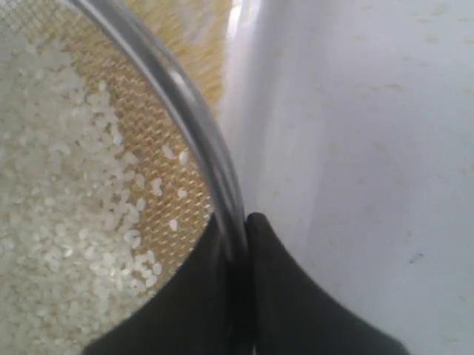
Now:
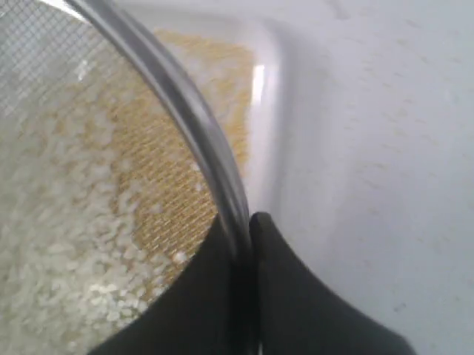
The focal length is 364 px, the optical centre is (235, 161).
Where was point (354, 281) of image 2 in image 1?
[374, 228]
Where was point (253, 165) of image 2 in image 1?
[231, 102]
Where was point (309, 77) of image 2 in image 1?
out of view
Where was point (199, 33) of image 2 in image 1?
out of view
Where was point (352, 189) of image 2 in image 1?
[360, 115]
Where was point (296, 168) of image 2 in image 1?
[285, 98]
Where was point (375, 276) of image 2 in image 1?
[401, 220]
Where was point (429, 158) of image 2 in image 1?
[462, 58]
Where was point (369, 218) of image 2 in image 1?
[385, 149]
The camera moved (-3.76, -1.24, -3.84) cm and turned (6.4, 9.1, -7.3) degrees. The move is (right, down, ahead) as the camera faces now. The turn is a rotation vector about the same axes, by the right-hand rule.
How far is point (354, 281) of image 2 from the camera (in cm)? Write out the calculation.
Match in image 1: (374, 228)
Lens distortion: small
With the camera's turn undone = (374, 228) rotated by (-6.4, -9.1, 7.3) degrees = (302, 280)
Shift in x = 302 − 354 = -52 px
Pixels from centre = 302 − 235 = 67 px
Depth = (focal length × move right − pixels from centre × move ahead) ÷ shift = (364 × (-3.76) − 67 × (-3.84)) ÷ (-52) = (-1368.64 − (-257.28)) ÷ (-52) = -1111.36 ÷ (-52) = 21.4 cm
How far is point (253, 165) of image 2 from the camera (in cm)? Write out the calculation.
Match in image 1: (231, 102)
Lens distortion: small
With the camera's turn undone = (231, 102) rotated by (-6.4, -9.1, 7.3) degrees = (178, 139)
Shift in x = 178 − 253 = -75 px
Pixels from centre = 178 − 235 = -57 px
Depth = (focal length × move right − pixels from centre × move ahead) ÷ shift = (364 × (-3.76) − (-57) × (-3.84)) ÷ (-75) = (-1368.64 − 218.88) ÷ (-75) = -1587.52 ÷ (-75) = 21.2 cm
